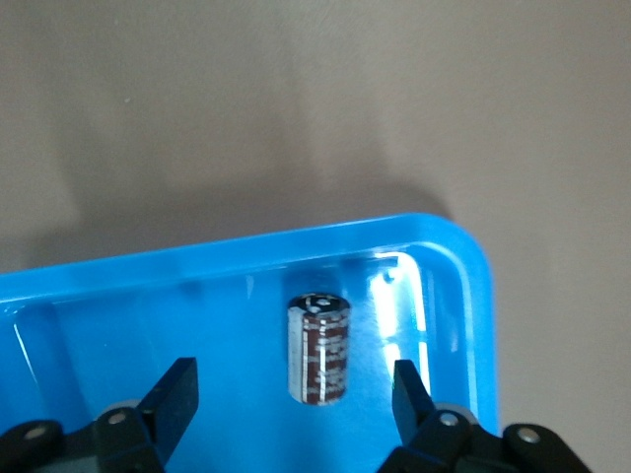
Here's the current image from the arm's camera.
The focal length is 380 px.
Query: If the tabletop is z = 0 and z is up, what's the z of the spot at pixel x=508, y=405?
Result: It's 0.0 centimetres up.
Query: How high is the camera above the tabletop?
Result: The camera is at 18.7 centimetres.
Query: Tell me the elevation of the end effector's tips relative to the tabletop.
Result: I'd estimate 4.2 centimetres.
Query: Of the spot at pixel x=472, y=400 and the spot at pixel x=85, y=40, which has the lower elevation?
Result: It's the spot at pixel x=85, y=40.
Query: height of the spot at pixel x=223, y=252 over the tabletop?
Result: Its height is 3.2 centimetres.
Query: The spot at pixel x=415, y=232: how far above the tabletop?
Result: It's 3.2 centimetres up.
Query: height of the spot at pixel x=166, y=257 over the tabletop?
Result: It's 3.2 centimetres up.
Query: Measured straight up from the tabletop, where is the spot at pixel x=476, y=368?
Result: Its height is 3.4 centimetres.
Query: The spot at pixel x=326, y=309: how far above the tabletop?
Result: It's 2.4 centimetres up.
